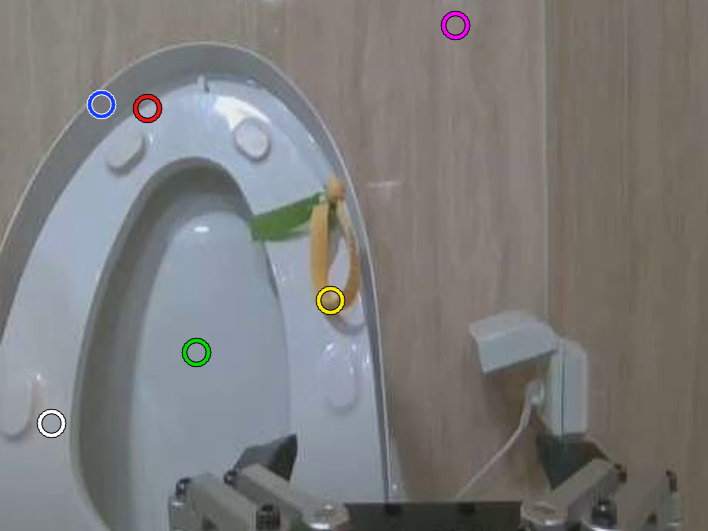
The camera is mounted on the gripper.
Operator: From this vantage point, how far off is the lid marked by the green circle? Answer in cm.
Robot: 54
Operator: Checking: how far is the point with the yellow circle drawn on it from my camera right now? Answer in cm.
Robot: 43
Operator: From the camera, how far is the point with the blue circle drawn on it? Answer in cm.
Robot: 56
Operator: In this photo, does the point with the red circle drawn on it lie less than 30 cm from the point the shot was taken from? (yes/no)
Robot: no
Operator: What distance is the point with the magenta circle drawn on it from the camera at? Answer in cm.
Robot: 76
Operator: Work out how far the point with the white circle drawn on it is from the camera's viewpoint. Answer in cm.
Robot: 46
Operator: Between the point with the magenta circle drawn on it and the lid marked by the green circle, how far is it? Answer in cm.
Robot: 52
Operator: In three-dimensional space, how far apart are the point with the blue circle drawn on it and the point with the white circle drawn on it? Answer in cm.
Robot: 26
